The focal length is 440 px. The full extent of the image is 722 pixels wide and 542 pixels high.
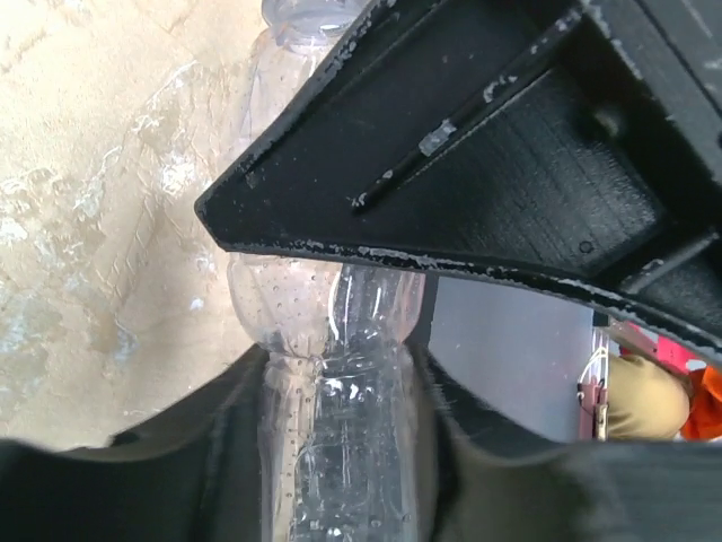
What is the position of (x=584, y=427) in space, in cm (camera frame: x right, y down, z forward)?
(33.1, 23.3, 66.6)

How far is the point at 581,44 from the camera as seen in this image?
0.06m

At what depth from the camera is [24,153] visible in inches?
8.60

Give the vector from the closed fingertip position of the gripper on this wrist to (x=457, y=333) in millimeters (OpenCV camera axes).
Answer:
(99, 36, 300)

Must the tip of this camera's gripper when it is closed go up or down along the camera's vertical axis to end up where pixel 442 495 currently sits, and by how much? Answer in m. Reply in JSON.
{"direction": "down", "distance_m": 0.019}

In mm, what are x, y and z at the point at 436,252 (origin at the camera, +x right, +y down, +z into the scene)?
(12, -4, 81)

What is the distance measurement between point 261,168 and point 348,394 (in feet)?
0.17

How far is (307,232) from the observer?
0.293ft

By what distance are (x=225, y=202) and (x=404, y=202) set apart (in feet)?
0.13

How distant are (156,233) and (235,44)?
148 mm

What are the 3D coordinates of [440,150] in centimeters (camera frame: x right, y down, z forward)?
(1.3, -2.2, 7.8)

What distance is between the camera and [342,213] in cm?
8.6

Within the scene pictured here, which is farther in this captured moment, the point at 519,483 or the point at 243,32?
the point at 243,32

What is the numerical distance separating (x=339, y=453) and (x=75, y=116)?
0.24 meters

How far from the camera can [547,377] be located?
1.913 ft

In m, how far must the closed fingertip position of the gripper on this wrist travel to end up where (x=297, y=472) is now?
0.06

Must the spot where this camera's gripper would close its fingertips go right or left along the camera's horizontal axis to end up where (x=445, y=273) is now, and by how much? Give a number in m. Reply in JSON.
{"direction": "right", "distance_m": 0.022}

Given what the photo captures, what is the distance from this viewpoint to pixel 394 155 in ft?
0.26

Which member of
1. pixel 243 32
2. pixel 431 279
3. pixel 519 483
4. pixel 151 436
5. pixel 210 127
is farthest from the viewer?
pixel 431 279

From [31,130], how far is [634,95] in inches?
10.53

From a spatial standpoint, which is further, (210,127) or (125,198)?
(210,127)

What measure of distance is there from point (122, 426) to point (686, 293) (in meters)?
0.27

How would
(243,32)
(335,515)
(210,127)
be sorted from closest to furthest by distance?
1. (335,515)
2. (210,127)
3. (243,32)

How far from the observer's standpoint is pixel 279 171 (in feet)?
0.29

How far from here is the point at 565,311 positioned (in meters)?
0.64

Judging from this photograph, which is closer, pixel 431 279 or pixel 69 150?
pixel 69 150

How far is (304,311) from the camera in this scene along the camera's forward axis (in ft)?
0.31
